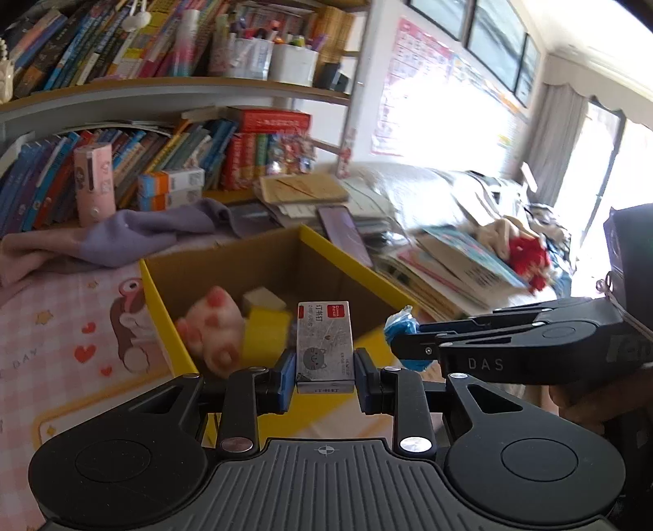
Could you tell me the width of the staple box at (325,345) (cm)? 2.9 centimeters
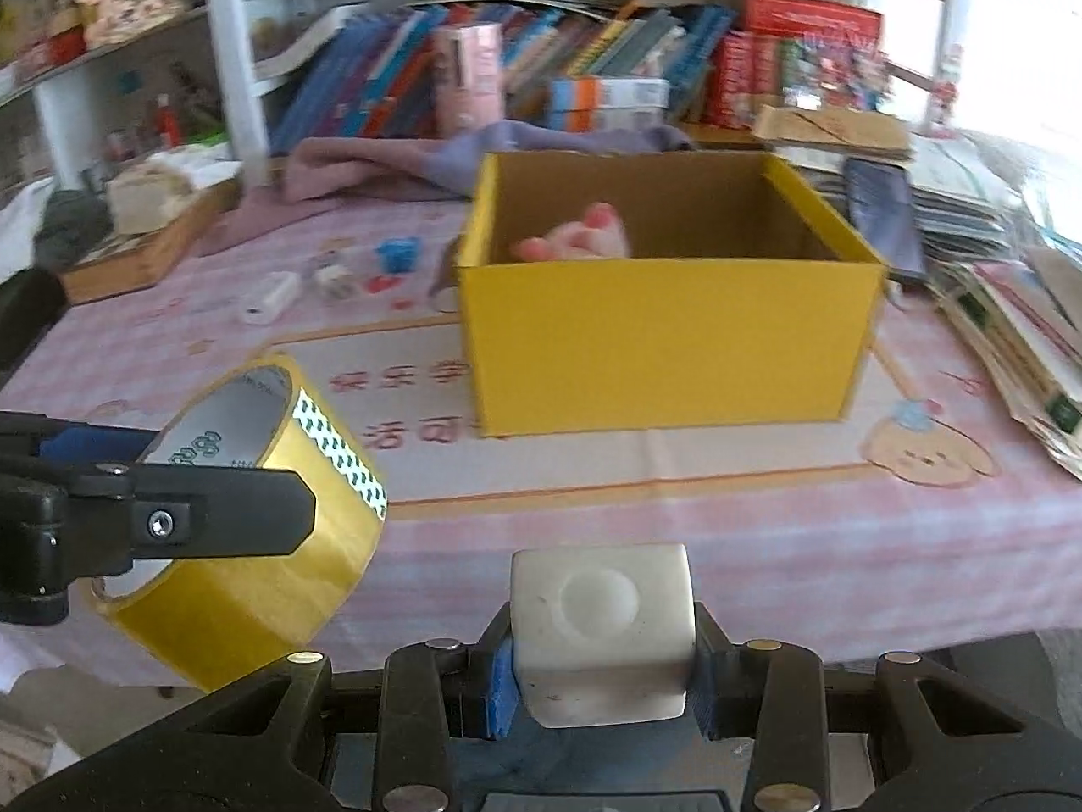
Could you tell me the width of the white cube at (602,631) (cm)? 3.5 centimeters
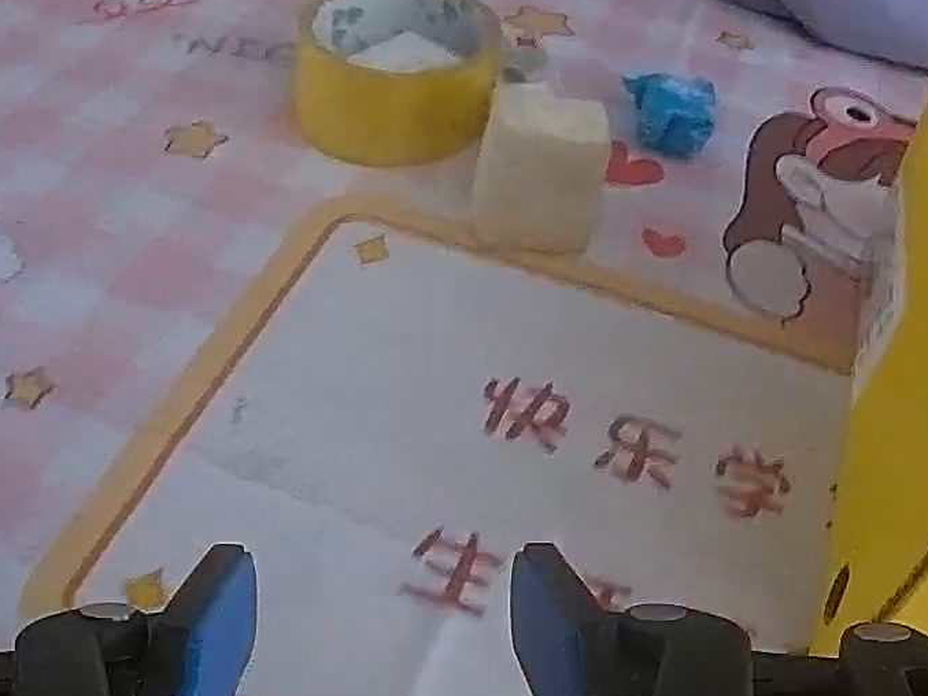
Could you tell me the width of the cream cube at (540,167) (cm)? 4.5 centimeters
